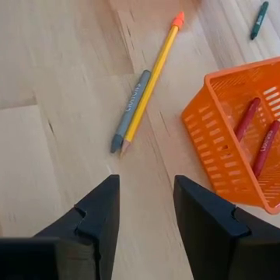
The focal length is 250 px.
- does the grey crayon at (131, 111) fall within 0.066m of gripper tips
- Nope
